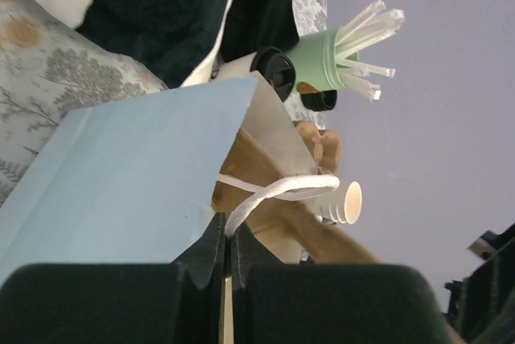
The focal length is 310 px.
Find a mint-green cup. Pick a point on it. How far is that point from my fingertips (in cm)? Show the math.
Where the fingertips would meet: pixel (230, 214), depth ~ 14.9 cm
Mint-green cup: pixel (312, 53), depth ~ 53.0 cm
Forward = object depth - fingertip depth = 53.0 - 14.9 = 38.1 cm
Right of the fingertips ~ 13.6 cm
Down from the fingertips ~ -22.9 cm
Straight-line distance = sqrt(forward**2 + right**2 + down**2) = sqrt(38.1**2 + 13.6**2 + (-22.9)**2) = 46.5 cm
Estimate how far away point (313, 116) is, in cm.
78.2
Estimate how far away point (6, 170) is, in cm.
31.5
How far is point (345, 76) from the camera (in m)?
0.52
